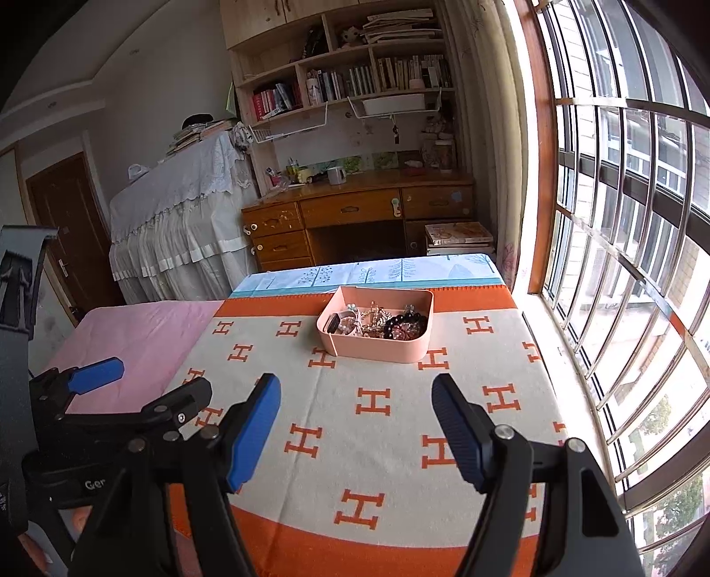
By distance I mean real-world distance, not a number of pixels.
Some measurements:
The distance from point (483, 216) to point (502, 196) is 38 cm.
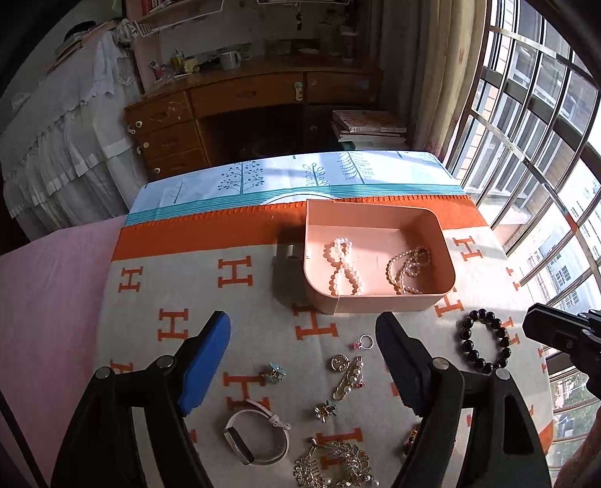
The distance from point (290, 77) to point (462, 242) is 88 cm.
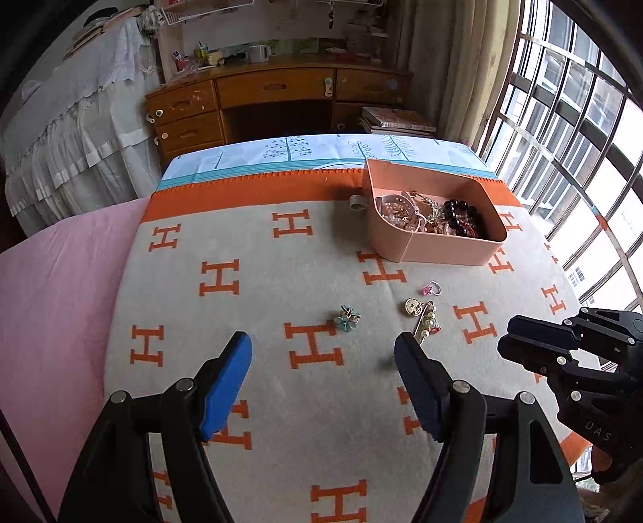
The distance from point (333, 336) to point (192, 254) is 19 cm.
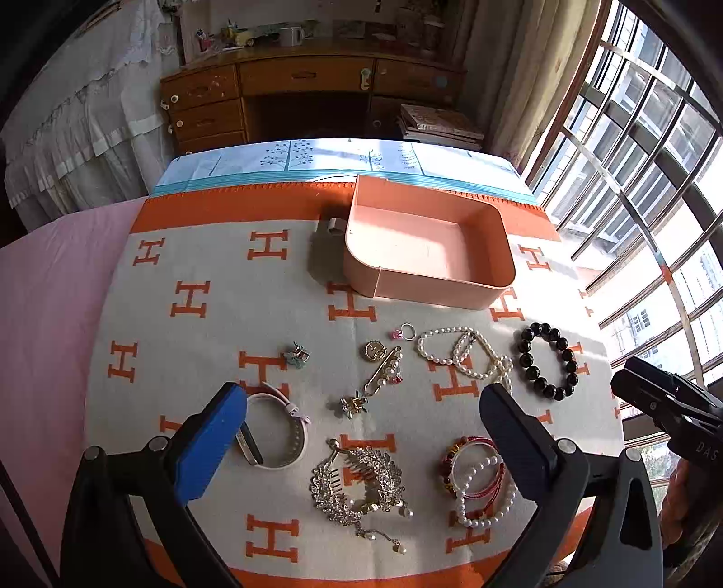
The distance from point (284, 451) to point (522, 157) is 82 cm.
